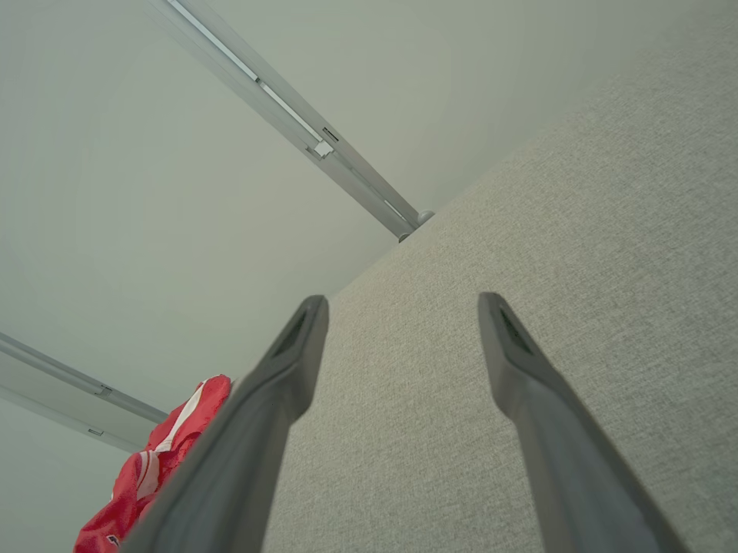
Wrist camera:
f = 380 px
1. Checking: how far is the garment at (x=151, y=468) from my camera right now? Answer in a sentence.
In this image, the depth of the garment at (x=151, y=468) is roughly 54.7cm.
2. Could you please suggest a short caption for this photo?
A gripper reaches over a plain grey surface, with crumpled red and white fabric off to one side.
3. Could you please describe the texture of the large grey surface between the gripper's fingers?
It has a fine, speckled texture, rather like woven fabric or carpet.
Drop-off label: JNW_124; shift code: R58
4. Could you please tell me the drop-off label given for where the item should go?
The drop-off label is JNW_124.
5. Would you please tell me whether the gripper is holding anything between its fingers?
No, there is nothing held between the gripper's fingers.
